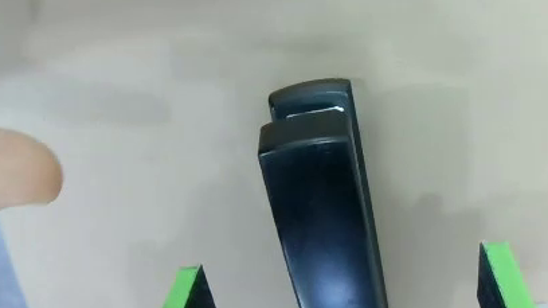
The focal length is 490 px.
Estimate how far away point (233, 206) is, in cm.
20.1
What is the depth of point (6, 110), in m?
0.200
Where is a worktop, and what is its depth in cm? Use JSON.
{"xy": [481, 2], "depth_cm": 18.3}
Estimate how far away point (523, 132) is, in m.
0.190
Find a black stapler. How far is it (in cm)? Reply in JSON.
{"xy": [324, 242], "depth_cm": 14.4}
